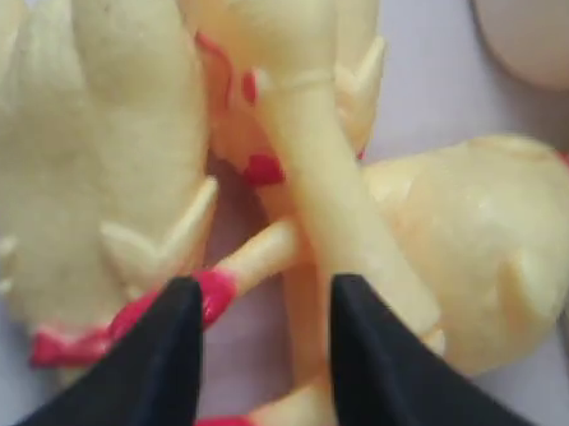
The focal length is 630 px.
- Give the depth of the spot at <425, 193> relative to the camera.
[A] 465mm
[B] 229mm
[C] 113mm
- [B] 229mm
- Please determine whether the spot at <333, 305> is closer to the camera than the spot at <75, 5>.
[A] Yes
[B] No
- [A] Yes
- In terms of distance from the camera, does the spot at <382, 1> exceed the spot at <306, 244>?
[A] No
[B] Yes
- [B] Yes
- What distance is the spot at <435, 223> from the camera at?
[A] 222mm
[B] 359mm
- [A] 222mm
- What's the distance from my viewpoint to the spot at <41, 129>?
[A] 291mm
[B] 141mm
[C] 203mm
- [C] 203mm
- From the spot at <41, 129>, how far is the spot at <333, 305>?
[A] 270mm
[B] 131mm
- [B] 131mm
